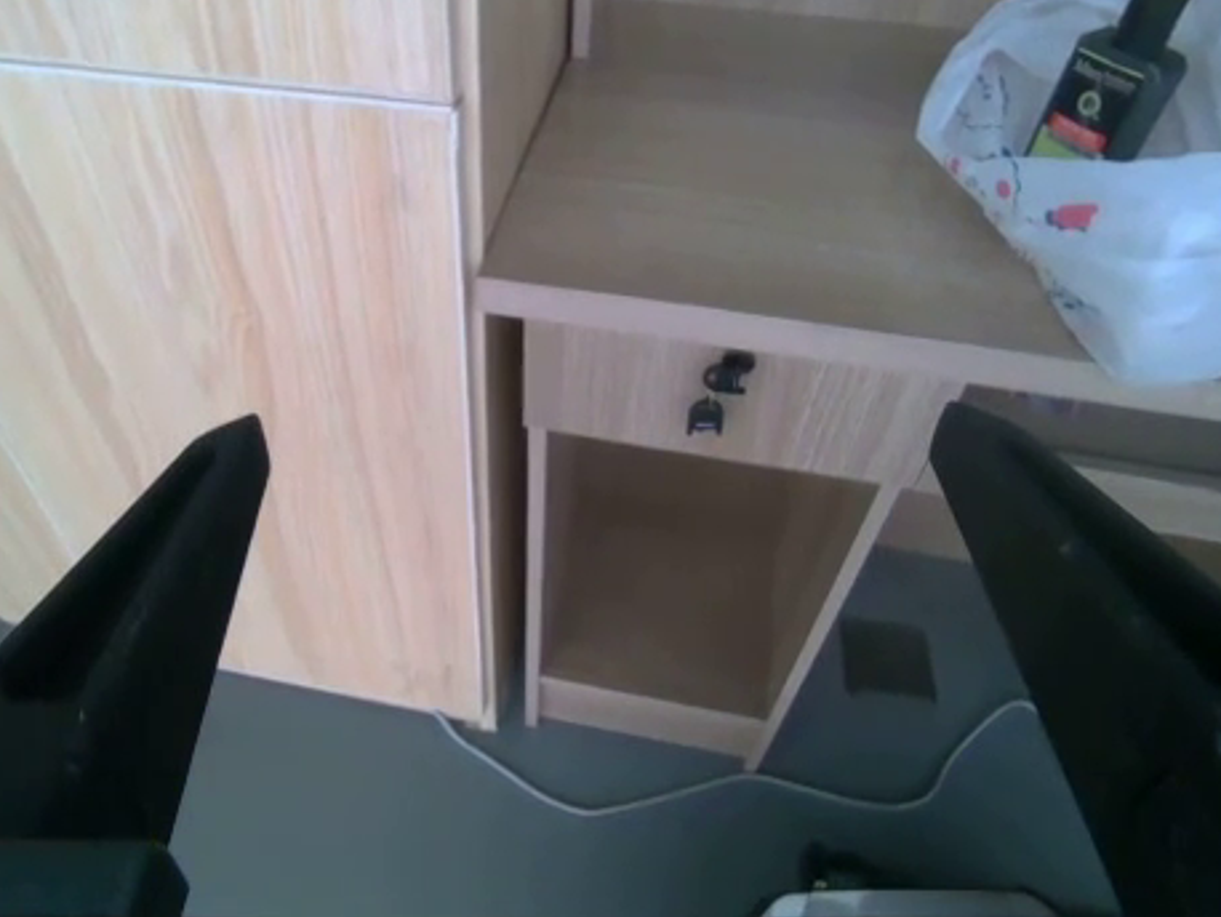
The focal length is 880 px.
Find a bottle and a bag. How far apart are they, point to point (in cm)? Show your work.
Bottle: pixel (1121, 75), depth ≈ 56.3 cm
Bag: pixel (1163, 235), depth ≈ 45.9 cm
Difference in the image plane ≈ 14.2 cm
Depth difference = 56.3 - 45.9 = 10.4 cm
Total distance = √(difference in the image plane² + depth difference²) = √(14.2² + 10.4²) = 17.6 cm
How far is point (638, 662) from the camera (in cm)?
101.0
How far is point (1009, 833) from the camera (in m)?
1.00
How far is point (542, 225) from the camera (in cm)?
59.3
